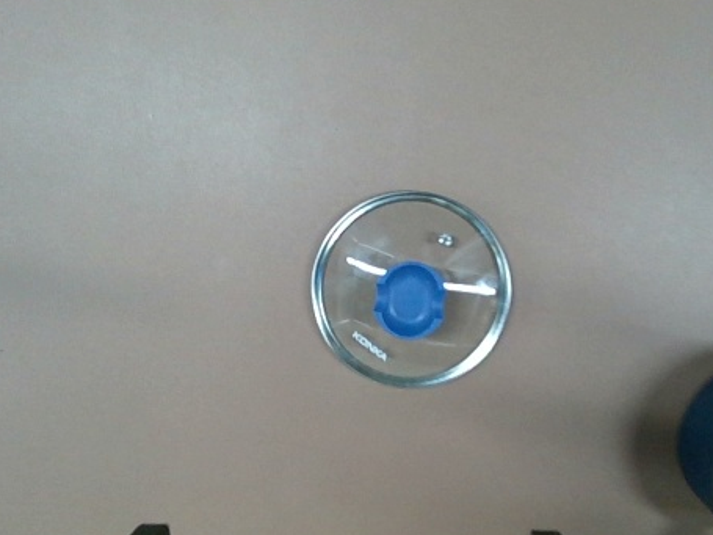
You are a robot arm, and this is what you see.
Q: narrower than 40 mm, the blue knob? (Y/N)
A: N
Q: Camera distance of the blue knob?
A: About 487 mm from the camera.
